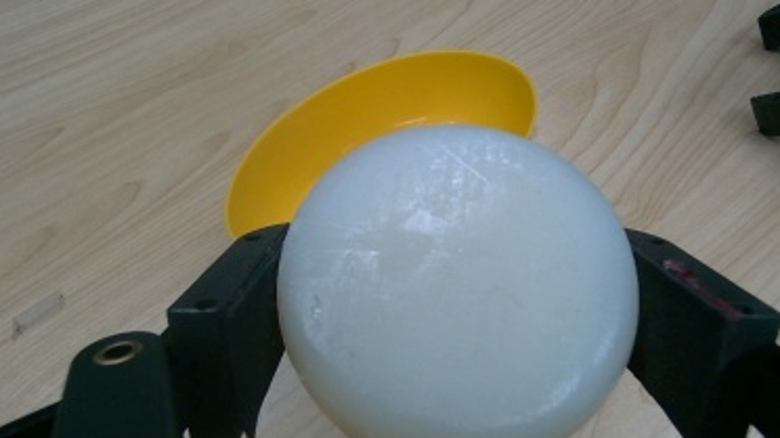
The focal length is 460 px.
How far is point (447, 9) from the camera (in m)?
0.29
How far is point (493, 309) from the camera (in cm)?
7.3
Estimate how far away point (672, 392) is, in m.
0.08
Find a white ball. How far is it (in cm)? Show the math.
Location: (460, 277)
Edge pixels: (279, 300), (636, 300)
Apparent span = 636 - 279 = 357 px
Real span ~ 6.1 cm
Depth = focal length * real span / apparent span = 460 * 6.1 / 357 = 7.9 cm
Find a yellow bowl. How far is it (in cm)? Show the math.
Location: (430, 86)
Edge pixels: (232, 178), (522, 74)
Apparent span = sqrt((522 - 232)**2 + (178 - 74)**2) = 308 px
Real span ~ 11.9 cm
Depth = focal length * real span / apparent span = 460 * 11.9 / 308 = 17.8 cm
